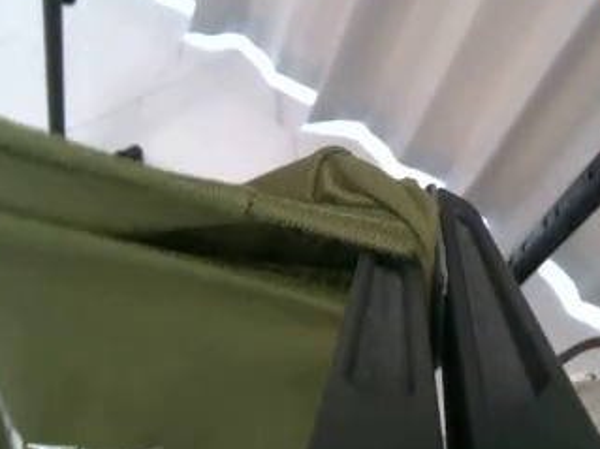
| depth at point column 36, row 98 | 1.40 metres |
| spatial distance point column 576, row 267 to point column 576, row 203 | 0.92 metres |
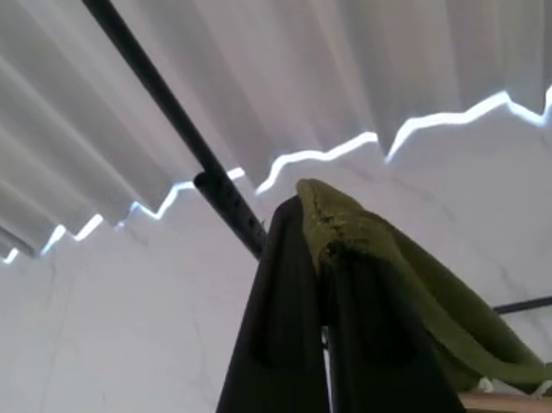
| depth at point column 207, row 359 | 1.35 metres |
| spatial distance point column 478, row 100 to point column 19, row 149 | 1.34 metres |
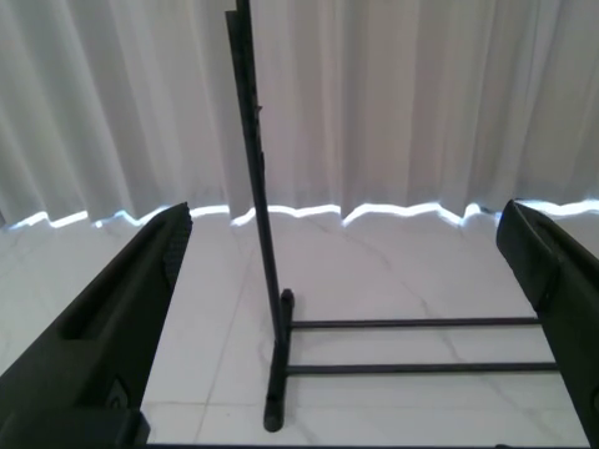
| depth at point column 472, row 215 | 1.46 metres |
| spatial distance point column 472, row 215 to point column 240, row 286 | 0.87 metres |
